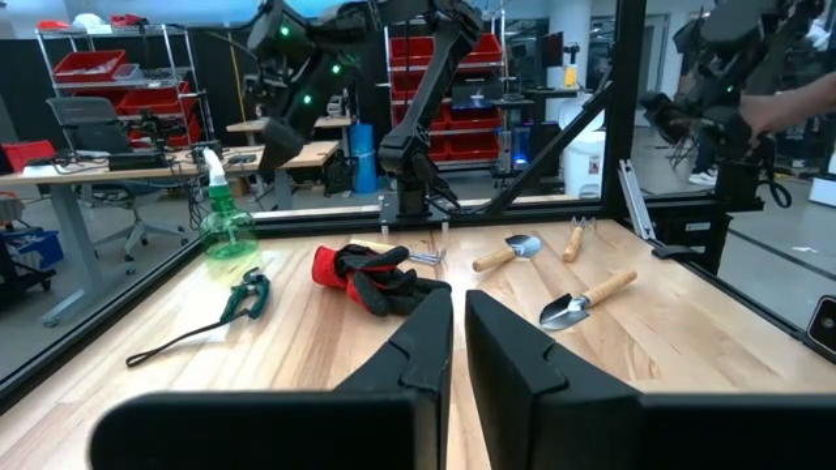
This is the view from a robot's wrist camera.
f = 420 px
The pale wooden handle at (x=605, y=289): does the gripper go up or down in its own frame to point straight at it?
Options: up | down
down

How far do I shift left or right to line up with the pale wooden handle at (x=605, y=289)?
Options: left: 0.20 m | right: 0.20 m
right: 0.20 m

